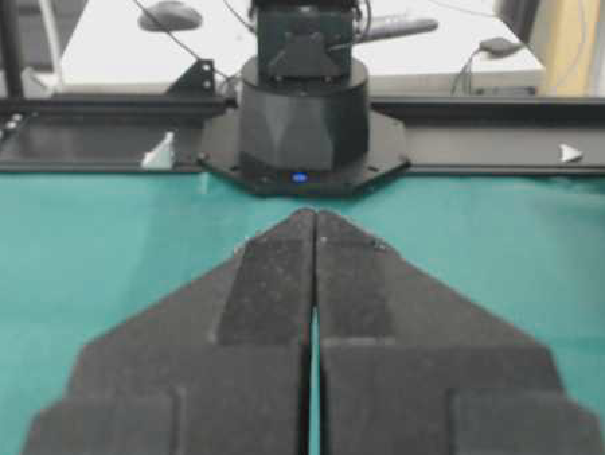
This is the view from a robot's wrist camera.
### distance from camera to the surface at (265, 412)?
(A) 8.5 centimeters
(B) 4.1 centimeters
A

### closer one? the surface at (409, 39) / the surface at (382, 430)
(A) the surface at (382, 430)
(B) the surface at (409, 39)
A

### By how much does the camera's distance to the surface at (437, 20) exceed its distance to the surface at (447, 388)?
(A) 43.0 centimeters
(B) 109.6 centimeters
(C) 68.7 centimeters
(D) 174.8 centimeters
B

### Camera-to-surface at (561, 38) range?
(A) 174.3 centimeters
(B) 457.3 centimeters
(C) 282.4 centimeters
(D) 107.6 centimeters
A

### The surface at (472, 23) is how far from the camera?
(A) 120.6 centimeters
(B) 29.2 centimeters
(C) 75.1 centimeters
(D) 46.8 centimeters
A

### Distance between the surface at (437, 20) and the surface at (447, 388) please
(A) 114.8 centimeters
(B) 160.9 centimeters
A

